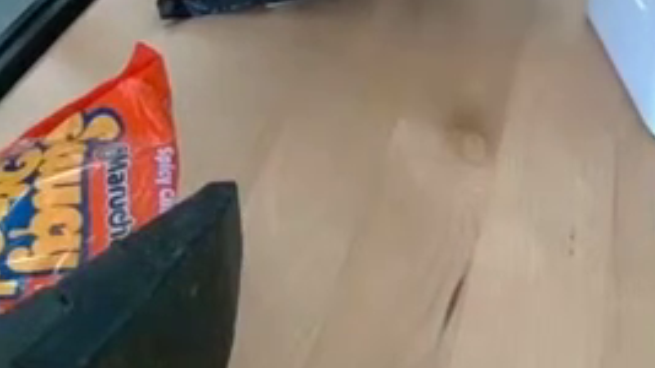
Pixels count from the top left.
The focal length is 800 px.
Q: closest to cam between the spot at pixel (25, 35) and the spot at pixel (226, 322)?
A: the spot at pixel (226, 322)
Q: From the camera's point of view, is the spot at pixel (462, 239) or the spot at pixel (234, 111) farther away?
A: the spot at pixel (234, 111)
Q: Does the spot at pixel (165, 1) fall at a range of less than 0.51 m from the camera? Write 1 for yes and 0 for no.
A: 1
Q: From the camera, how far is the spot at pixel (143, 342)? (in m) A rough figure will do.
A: 0.07 m
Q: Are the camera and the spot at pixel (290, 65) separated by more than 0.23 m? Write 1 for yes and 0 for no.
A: 1
